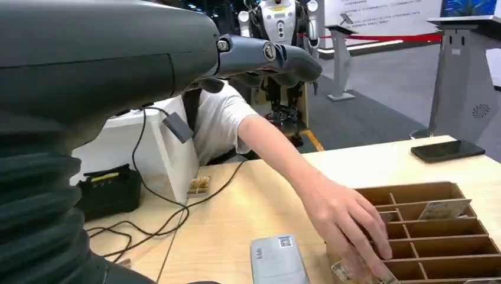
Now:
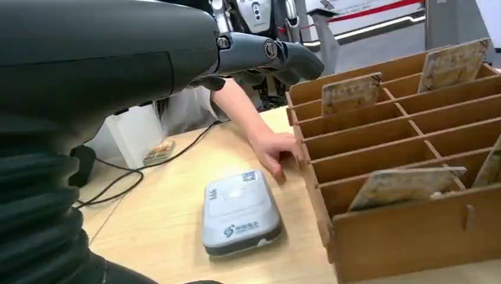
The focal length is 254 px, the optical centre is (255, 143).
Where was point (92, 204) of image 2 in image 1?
[155, 235]
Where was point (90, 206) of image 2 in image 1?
[153, 237]
